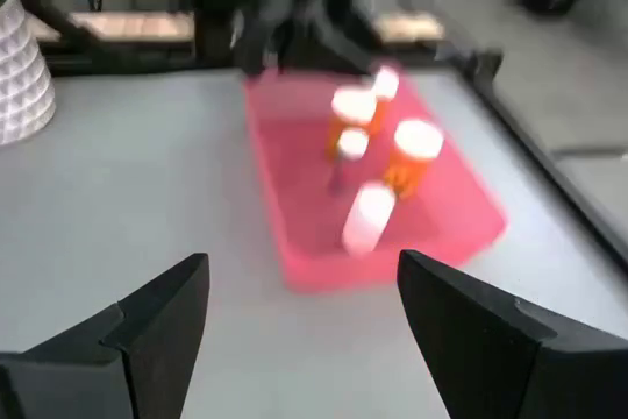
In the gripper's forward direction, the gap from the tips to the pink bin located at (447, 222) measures 0.245 meters.
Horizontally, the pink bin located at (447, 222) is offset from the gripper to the right.
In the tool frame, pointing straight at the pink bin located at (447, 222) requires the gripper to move down.
